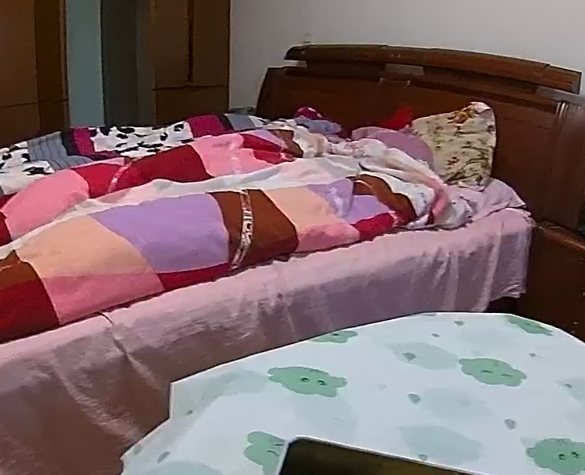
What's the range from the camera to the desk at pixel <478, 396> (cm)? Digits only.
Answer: 40.6
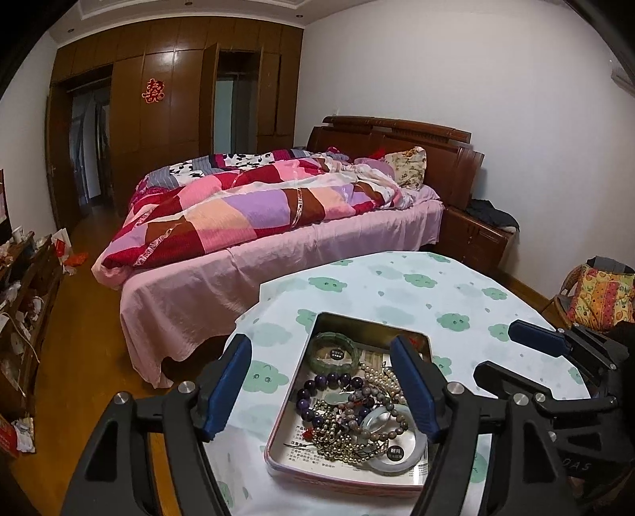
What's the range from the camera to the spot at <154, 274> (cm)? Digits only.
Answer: 65.6
